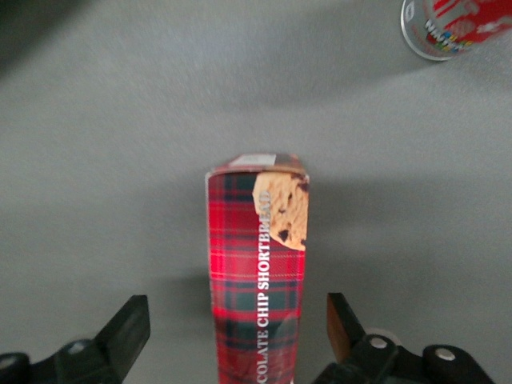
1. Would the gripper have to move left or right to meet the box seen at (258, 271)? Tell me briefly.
Right, judging by the image.
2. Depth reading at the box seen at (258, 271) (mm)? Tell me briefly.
It's about 144 mm away.
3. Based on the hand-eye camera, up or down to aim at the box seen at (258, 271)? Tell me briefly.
Up from the camera's view.
